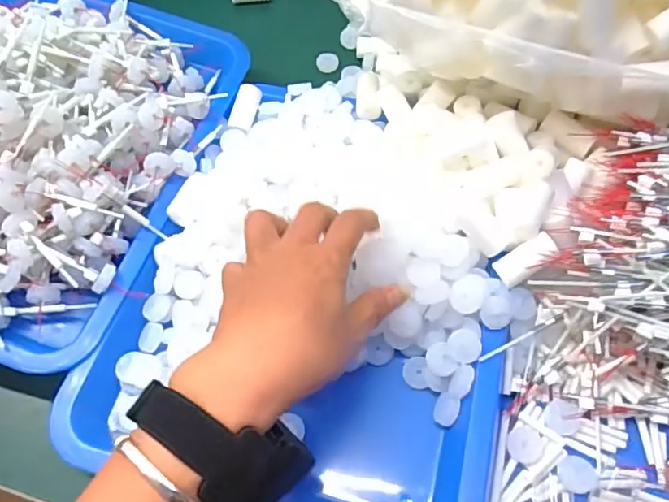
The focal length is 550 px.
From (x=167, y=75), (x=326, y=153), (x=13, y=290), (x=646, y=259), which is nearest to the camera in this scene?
(x=646, y=259)

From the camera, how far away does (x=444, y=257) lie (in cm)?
35.2

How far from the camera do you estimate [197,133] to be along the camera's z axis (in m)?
0.44

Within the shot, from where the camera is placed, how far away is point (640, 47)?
0.35 metres

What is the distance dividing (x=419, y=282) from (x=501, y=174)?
10.3 cm

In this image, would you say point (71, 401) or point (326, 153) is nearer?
point (71, 401)

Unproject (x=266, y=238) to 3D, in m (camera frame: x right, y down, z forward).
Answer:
(-0.042, -0.008, 0.335)

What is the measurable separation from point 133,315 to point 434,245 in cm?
21.1

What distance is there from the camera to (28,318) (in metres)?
0.39

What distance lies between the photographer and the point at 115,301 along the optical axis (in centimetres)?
37.5

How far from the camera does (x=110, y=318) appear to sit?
1.215 feet

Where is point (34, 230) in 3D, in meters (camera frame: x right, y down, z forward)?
(-0.198, -0.014, 0.362)

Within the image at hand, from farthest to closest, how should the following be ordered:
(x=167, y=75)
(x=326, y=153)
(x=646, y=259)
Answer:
(x=167, y=75) > (x=326, y=153) > (x=646, y=259)

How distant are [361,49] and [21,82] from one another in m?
0.29

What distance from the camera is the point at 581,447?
0.34 m

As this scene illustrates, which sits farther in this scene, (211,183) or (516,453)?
(211,183)

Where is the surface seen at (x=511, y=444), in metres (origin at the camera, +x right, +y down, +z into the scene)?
(0.108, 0.118, 0.340)

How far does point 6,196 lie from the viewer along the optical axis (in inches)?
13.81

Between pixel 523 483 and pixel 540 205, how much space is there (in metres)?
0.17

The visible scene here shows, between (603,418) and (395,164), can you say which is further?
(395,164)

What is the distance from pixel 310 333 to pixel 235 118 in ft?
0.81

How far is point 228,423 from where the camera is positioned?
239mm

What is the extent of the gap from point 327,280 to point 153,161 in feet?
0.61
